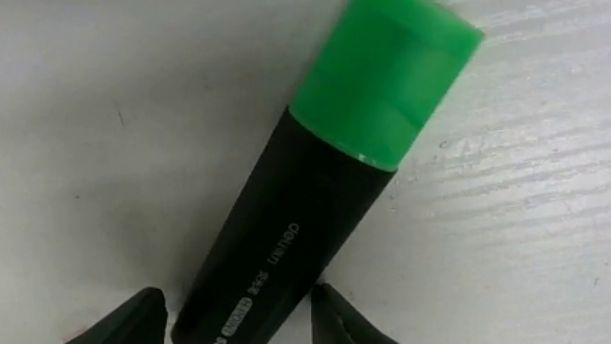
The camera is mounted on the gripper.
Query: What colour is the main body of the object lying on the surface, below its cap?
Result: The main body is black.
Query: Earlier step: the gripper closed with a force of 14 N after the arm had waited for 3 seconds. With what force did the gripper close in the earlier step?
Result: The gripper closed with a force of 14 N.
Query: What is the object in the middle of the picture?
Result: It is a highlighter or marker pen.
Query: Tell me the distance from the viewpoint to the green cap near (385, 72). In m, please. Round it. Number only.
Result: 0.11
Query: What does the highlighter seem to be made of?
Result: Plastic
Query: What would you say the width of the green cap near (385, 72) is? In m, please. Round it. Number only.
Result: 0.03
